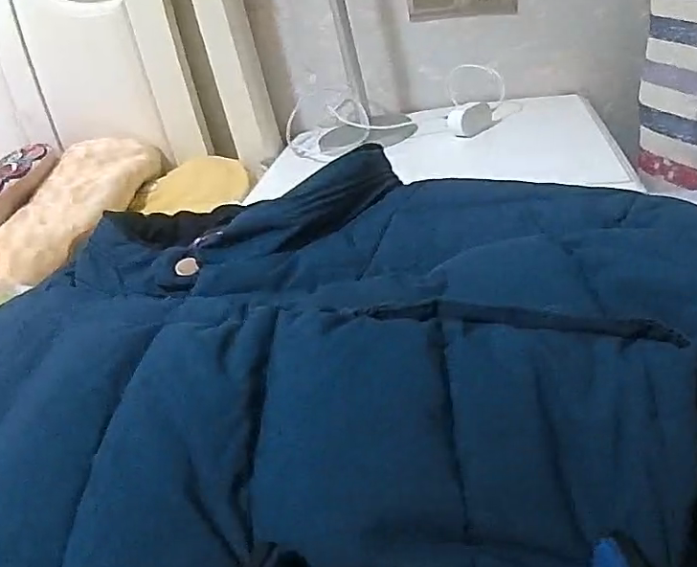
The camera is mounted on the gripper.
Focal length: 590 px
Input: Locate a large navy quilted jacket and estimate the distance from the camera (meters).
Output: (407, 445), 0.13 m
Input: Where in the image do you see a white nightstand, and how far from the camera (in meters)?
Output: (503, 149), 0.78 m
